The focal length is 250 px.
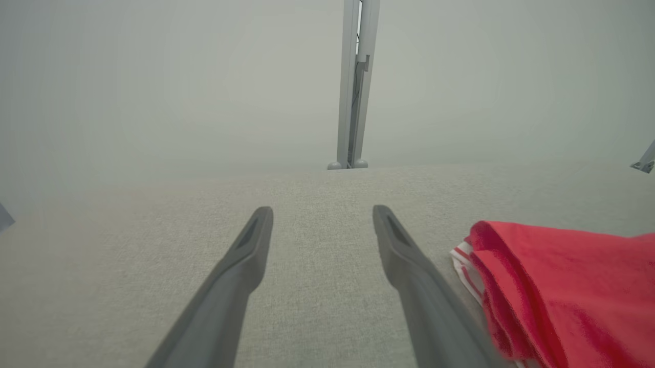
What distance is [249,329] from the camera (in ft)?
0.57

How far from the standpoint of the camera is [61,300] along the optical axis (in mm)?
192

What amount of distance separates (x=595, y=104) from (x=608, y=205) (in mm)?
587

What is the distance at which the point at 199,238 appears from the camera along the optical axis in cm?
25.4

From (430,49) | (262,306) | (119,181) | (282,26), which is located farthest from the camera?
(119,181)

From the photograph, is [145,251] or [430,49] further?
[430,49]

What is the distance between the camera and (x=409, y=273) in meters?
0.07

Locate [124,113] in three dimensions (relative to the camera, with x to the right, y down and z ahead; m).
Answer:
(-0.474, -0.186, 0.569)

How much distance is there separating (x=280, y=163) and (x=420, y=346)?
64.8 cm

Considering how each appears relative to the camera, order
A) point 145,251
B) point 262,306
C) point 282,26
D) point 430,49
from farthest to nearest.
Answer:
point 430,49
point 282,26
point 145,251
point 262,306

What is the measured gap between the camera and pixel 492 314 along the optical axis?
185 millimetres

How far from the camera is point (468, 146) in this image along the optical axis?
72.0cm

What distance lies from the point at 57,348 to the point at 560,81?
1.00m

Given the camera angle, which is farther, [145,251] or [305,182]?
[305,182]

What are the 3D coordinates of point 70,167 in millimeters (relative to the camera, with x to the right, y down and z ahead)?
(-670, -66, 624)

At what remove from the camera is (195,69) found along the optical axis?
53.7 centimetres

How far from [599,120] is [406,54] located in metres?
0.64

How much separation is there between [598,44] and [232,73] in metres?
0.89

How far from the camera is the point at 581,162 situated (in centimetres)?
45.9

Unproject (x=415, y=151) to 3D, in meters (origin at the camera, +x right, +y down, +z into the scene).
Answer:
(0.250, -0.120, 0.716)

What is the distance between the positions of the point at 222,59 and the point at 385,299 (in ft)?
1.87

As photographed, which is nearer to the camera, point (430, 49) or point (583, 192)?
point (583, 192)

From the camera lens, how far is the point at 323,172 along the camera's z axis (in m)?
0.39
